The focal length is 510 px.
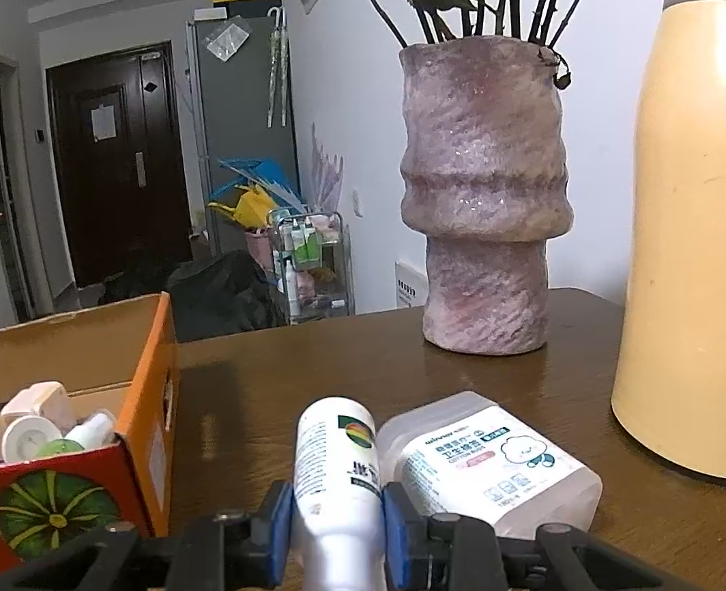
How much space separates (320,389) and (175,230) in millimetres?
4432

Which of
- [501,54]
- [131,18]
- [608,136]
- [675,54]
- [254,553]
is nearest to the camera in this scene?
[254,553]

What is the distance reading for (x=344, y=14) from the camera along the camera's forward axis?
1.558 meters

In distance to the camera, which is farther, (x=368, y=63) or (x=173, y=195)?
(x=173, y=195)

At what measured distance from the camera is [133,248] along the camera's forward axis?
4.321 meters

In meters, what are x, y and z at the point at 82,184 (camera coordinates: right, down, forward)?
(-2.486, -1.084, 4.027)

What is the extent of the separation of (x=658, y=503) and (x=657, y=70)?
8.85 inches

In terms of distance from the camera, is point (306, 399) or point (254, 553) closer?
point (254, 553)

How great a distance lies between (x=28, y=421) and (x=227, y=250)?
106.56 inches

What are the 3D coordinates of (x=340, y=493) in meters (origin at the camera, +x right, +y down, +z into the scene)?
(-0.006, 0.051, 0.125)

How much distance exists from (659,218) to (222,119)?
280.3 cm

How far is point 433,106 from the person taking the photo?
1.135ft

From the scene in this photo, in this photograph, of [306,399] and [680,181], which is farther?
[306,399]

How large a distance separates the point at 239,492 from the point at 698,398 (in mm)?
247

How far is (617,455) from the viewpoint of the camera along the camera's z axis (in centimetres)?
25.2

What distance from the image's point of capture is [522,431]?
0.207m

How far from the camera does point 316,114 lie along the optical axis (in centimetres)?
221.6

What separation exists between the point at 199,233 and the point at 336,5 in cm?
303.8

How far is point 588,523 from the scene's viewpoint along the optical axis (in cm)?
18.4

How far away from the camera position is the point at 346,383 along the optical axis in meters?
0.363

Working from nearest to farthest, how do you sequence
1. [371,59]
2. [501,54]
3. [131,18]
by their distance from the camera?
[501,54] < [371,59] < [131,18]

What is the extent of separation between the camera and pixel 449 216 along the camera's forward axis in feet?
1.180

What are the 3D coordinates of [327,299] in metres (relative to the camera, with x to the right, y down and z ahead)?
(-0.142, 0.016, 2.028)
